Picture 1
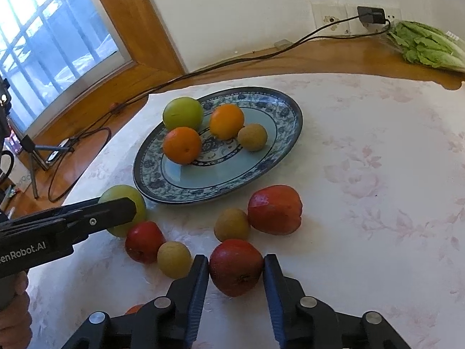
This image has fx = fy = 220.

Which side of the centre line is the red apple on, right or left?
Left
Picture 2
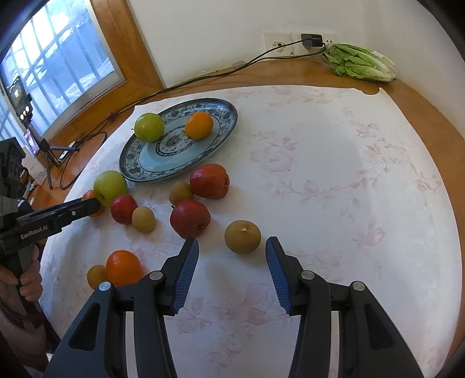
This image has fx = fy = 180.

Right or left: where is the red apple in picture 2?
Left
